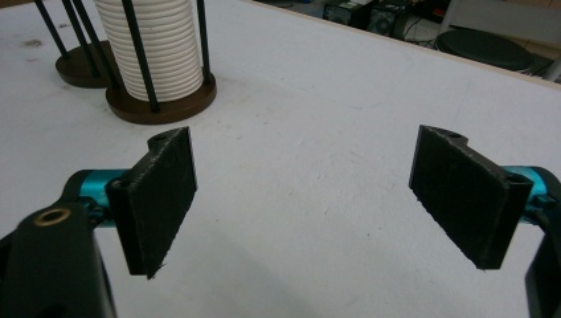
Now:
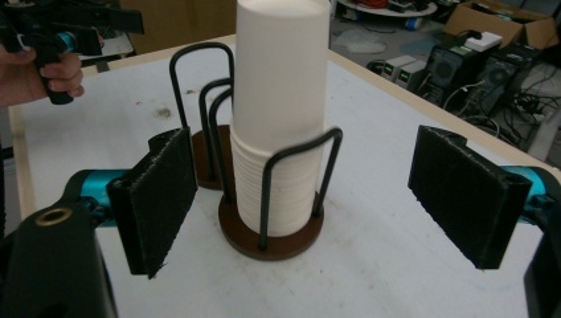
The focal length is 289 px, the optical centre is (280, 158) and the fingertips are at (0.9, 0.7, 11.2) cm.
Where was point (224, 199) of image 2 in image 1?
[111, 87]
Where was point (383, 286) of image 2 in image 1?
[276, 120]
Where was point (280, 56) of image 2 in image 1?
out of view
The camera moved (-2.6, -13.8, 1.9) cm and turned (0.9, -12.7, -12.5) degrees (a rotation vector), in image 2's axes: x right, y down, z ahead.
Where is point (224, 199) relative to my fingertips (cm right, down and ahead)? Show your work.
Same point in image 1: (111, 87)
Lens distortion: small
With the camera's turn undone = (111, 87) rotated by (-0.9, 12.7, 12.5) degrees = (205, 73)
Shift in y = 73 - 199 = -126 px
Pixels from centre = 73 - 158 = -85 px
Depth = (focal length · move down - pixels from centre · move ahead) / shift = (289 · (-13.8) - (-85) · 1.9) / (-126) = (-3988.2 - (-161.5)) / (-126) = -3826.7 / (-126) = 30.4 cm
Right of the camera = (x - centre x) · depth / focal length = (224 - 280) · 30.4 / 289 = -5.9 cm
Down from the camera = (y - centre y) · depth / focal length = (199 - 158) · 30.4 / 289 = 4.3 cm
Offset = (right, down, depth) - fingertips = (-5.9, 4.3, 30.4) - (0.9, 0.7, 11.2) = (-6.8, 3.6, 19.2) cm
Is that point where the fingertips would close? no
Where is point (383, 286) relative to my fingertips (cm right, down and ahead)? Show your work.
Same point in image 1: (276, 120)
Lens distortion: small
With the camera's turn undone = (276, 120) rotated by (-0.9, 12.7, 12.5) degrees = (348, 131)
Shift in y = 131 - 286 = -155 px
Pixels from centre = 131 - 158 = -27 px
Depth = (focal length · move down - pixels from centre · move ahead) / shift = (289 · (-13.8) - (-27) · 1.9) / (-155) = (-3988.2 - (-51.3)) / (-155) = -3936.9 / (-155) = 25.4 cm
Right of the camera ≈ 9.1 cm
Down from the camera ≈ 11.4 cm
Offset = (right, down, depth) - fingertips = (9.1, 11.4, 25.4) - (0.9, 0.7, 11.2) = (8.2, 10.7, 14.2) cm
Is that point where the fingertips would close? no
